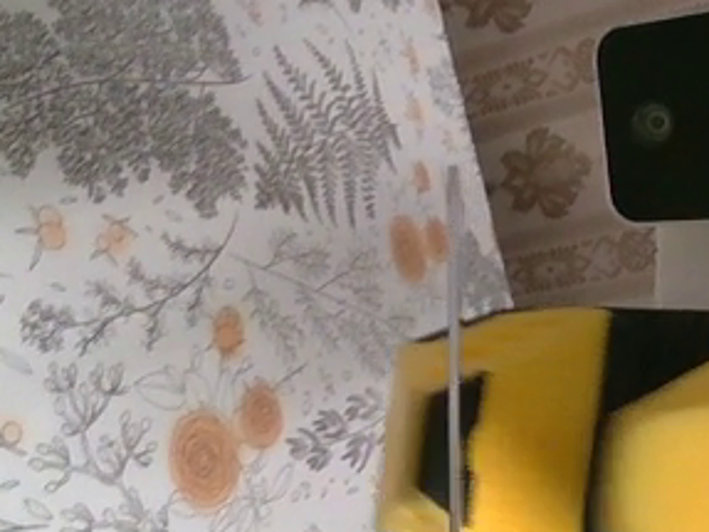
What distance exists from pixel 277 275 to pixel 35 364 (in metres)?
0.145

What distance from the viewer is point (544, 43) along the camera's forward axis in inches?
27.78

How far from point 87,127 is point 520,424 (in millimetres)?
255

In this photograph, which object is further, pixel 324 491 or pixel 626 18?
pixel 626 18

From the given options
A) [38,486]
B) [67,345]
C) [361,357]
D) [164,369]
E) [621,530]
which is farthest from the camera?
[361,357]

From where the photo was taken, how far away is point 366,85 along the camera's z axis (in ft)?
1.818

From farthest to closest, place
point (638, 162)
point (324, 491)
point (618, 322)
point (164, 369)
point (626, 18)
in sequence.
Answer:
point (626, 18) → point (324, 491) → point (164, 369) → point (638, 162) → point (618, 322)

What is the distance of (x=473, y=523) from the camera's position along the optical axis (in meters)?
0.145

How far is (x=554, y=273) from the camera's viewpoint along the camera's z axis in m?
0.725

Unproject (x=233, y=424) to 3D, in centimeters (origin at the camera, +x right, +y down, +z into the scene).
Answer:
(-4.9, 6.5, 39.6)

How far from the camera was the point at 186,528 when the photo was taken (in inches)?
14.20

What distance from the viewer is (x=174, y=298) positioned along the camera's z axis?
0.383 meters

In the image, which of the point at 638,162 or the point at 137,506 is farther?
the point at 137,506

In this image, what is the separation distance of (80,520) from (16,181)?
11.4 centimetres

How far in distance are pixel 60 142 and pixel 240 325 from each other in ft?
0.355

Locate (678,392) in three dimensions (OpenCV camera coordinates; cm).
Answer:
(4.3, 1.7, 12.3)

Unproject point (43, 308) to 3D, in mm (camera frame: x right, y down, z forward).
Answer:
(-103, 15, 328)

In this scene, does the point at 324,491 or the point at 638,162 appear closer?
the point at 638,162

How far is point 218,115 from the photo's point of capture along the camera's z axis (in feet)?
1.419

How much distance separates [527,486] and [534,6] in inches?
23.78

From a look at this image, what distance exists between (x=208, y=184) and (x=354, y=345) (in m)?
0.119

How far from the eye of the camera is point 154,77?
40.0 cm

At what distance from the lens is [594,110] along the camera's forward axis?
0.693m
